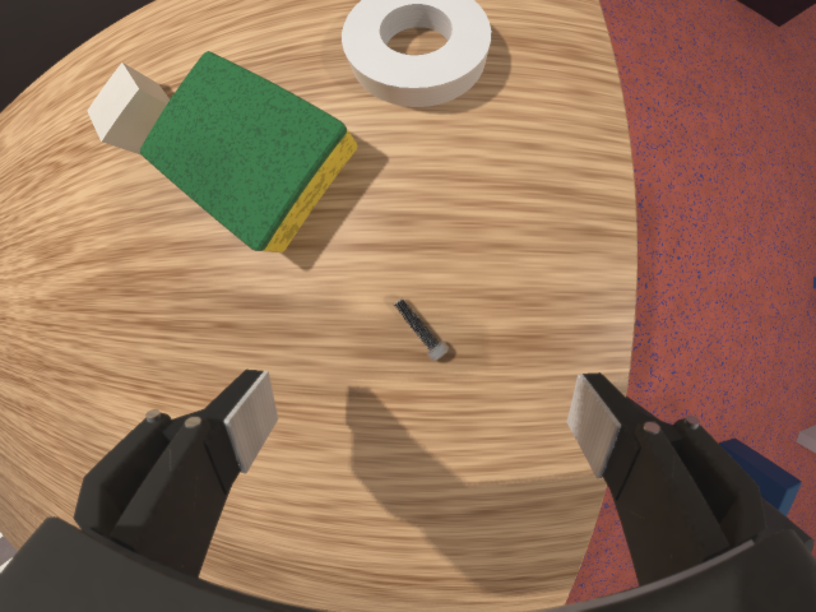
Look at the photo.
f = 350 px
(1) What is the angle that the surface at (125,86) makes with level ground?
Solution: about 0 degrees
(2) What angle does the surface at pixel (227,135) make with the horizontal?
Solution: about 0 degrees
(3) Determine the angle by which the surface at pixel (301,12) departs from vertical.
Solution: about 90 degrees
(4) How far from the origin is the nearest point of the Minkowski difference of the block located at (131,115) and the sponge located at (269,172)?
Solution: about 19 millimetres
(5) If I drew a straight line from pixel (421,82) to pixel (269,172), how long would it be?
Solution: about 71 millimetres
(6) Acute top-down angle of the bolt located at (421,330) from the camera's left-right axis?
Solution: about 51 degrees
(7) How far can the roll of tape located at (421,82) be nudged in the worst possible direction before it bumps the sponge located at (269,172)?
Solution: about 24 millimetres
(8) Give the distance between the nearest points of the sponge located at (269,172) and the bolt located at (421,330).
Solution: about 54 millimetres
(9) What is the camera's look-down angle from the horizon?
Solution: about 83 degrees
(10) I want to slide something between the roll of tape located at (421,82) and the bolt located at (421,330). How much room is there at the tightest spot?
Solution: about 87 millimetres
